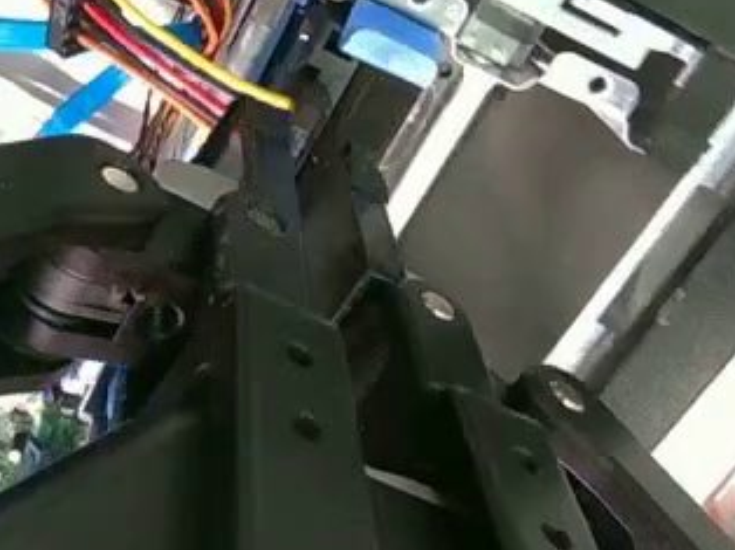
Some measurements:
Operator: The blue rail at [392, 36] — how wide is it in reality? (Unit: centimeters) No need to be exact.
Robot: approximately 1 centimeter
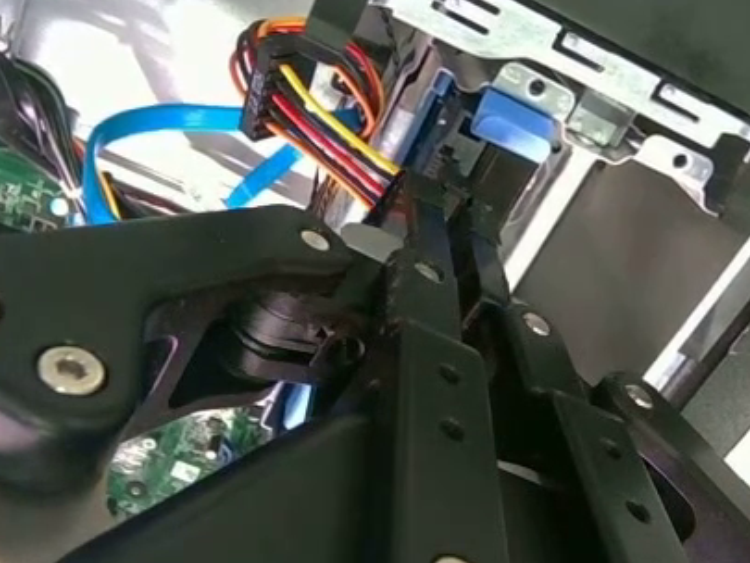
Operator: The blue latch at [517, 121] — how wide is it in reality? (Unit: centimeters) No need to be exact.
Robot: approximately 1 centimeter
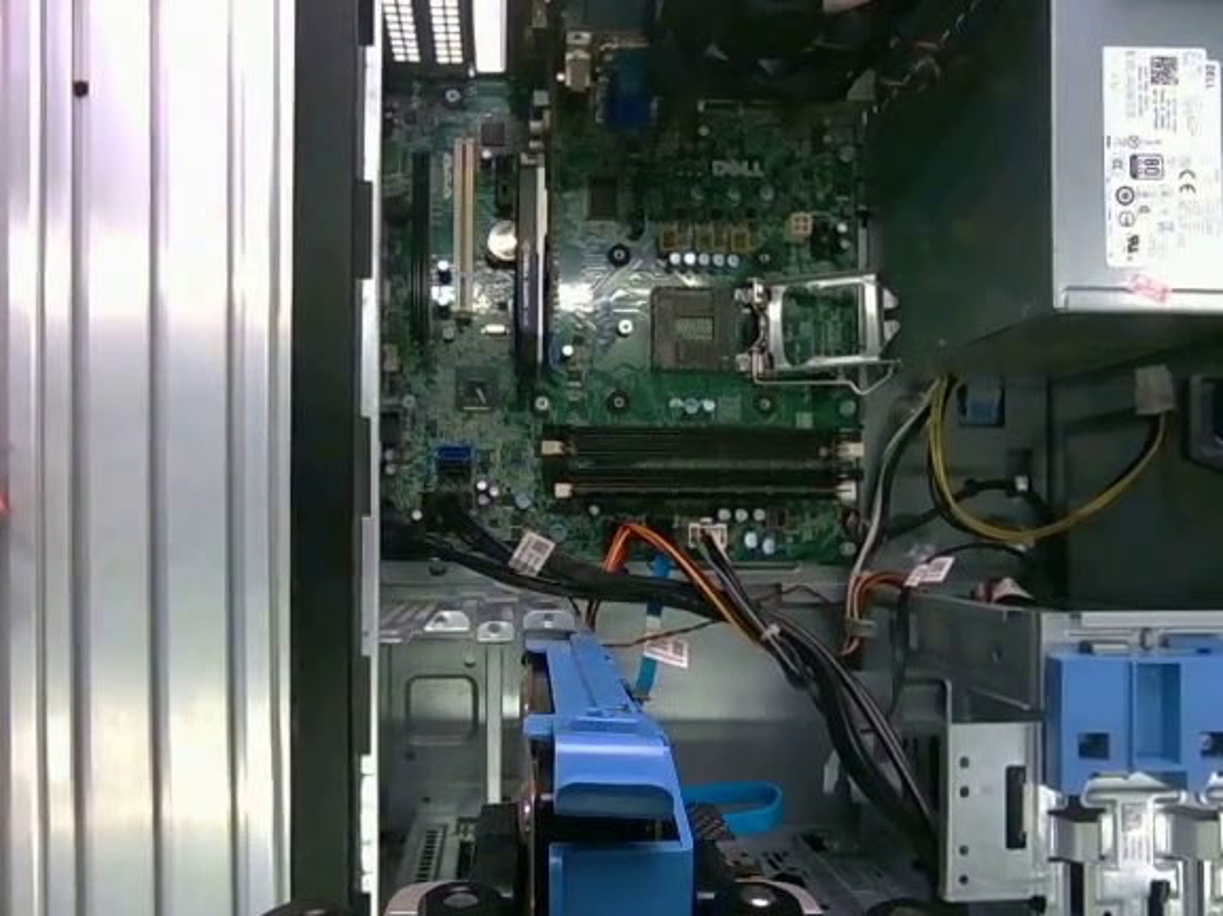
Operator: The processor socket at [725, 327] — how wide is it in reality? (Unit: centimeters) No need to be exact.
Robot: approximately 4 centimeters
